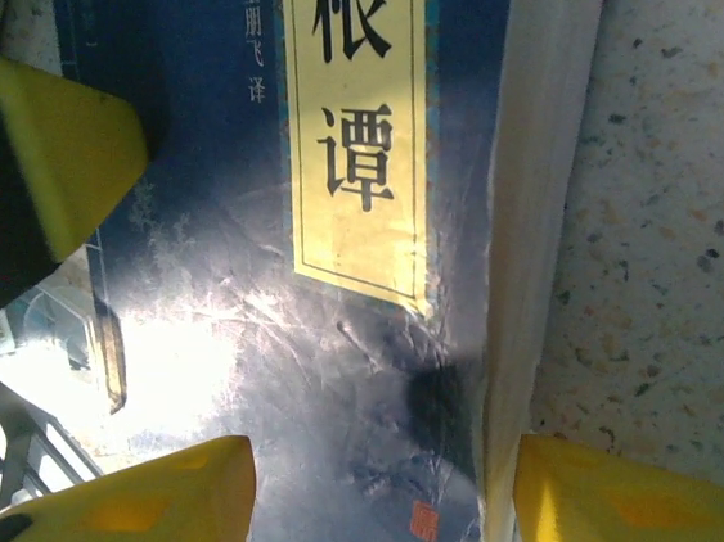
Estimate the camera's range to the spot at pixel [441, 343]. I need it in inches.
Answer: 3.4 in.
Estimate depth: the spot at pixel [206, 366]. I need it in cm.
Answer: 13.2 cm.
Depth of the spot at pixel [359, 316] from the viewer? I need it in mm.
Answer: 96 mm.
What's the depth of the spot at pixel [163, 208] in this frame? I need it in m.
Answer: 0.122 m.
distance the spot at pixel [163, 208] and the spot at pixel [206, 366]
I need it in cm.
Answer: 4.2 cm.
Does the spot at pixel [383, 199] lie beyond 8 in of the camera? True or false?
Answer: False.
